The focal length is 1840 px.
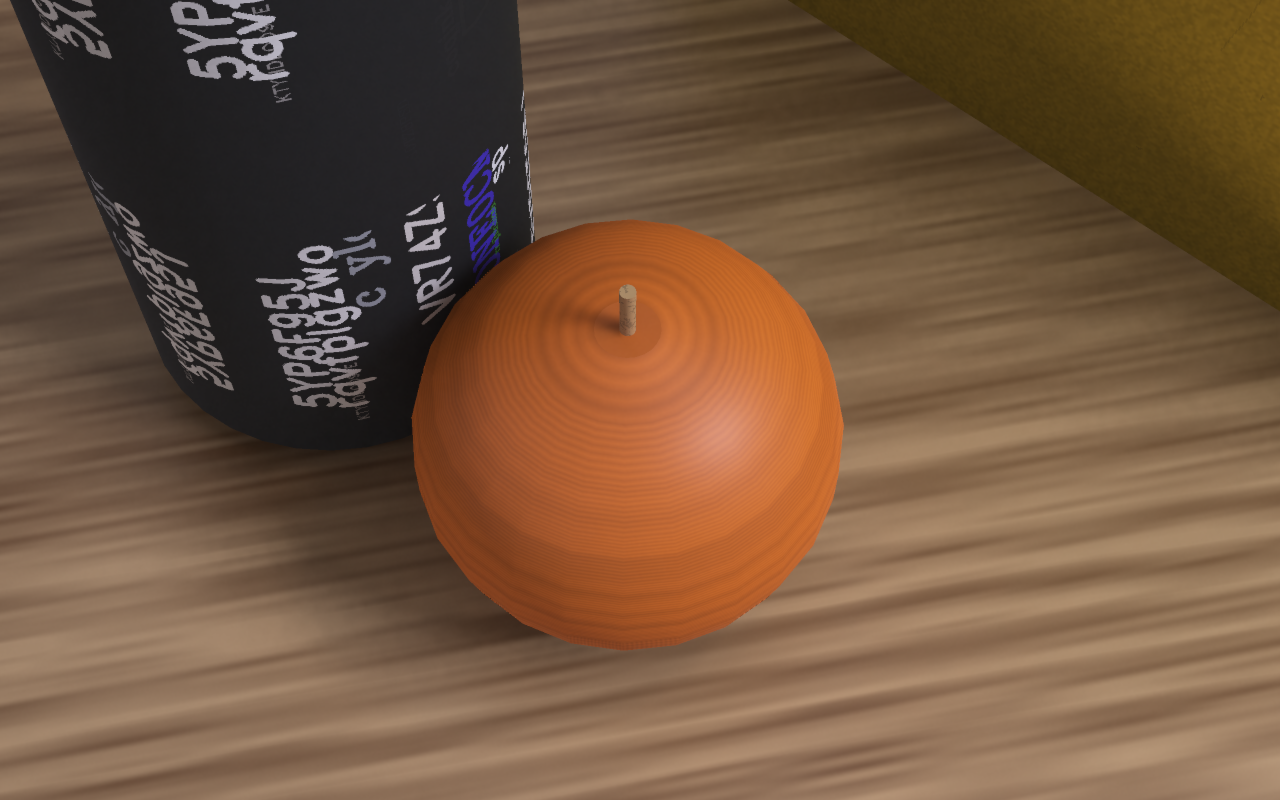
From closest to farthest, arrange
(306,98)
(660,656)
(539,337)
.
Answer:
1. (306,98)
2. (539,337)
3. (660,656)

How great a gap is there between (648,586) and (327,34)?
3.72 inches

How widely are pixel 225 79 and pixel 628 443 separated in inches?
3.04

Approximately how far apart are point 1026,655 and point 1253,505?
53mm

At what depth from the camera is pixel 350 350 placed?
0.999 feet

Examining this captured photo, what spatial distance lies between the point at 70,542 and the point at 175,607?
0.079ft

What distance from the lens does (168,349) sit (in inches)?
12.76

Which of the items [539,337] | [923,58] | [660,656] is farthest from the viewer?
[923,58]

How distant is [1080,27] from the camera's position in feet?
1.115

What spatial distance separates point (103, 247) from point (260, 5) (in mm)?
143

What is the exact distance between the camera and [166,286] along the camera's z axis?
0.975 feet

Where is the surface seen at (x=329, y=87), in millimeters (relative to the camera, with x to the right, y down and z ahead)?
(-42, -42, 249)

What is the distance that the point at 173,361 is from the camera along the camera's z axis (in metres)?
0.328

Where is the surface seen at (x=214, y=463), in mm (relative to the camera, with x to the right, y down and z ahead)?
(-78, 12, 338)

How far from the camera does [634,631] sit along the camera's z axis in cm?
28.7

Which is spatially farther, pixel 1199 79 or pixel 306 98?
pixel 1199 79

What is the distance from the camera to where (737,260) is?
0.293 metres

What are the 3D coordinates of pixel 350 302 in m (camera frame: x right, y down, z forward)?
(-0.046, -0.016, 0.293)

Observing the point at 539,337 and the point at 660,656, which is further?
the point at 660,656

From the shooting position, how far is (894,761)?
310 mm

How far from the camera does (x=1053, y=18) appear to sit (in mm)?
343

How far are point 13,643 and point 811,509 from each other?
0.142 meters
